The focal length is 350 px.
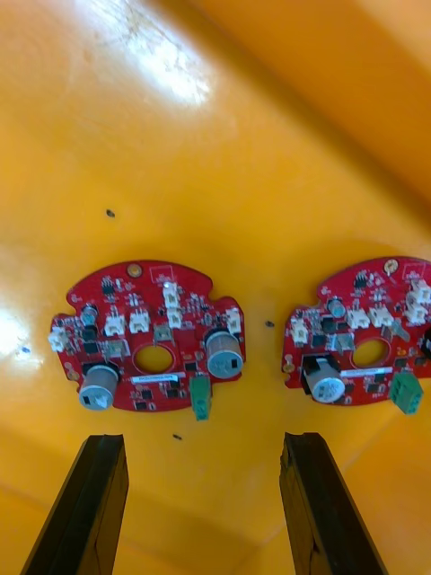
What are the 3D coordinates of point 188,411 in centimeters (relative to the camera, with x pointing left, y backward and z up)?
(1.0, -19.5, -7.3)

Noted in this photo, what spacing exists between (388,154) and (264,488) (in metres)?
0.20

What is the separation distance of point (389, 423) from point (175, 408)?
0.12 meters

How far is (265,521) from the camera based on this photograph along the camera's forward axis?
0.23m

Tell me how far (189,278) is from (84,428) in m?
0.11

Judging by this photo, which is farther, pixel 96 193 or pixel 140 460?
pixel 140 460

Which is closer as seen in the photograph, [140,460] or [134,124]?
[134,124]

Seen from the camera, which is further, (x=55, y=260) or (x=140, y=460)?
(x=140, y=460)

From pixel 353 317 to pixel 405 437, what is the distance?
88mm

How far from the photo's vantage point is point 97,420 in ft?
0.64

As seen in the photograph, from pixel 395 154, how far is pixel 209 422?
0.541 ft

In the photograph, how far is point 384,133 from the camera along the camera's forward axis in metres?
0.15

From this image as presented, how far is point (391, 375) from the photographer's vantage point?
18.8 cm

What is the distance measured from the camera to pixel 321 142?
15.3 cm

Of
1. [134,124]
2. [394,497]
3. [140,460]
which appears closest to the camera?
[134,124]

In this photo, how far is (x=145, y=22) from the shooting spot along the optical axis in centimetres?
13.7

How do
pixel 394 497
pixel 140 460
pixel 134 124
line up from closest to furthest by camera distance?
pixel 134 124, pixel 394 497, pixel 140 460

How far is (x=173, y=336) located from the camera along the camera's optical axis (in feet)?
0.56

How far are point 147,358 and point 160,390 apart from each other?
0.02 m

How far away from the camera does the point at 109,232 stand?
16.2cm

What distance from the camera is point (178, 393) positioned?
0.611ft

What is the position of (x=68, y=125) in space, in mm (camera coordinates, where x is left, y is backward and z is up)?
(58, -147, 64)

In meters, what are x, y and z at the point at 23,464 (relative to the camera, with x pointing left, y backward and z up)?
(0.107, -0.204, -0.108)
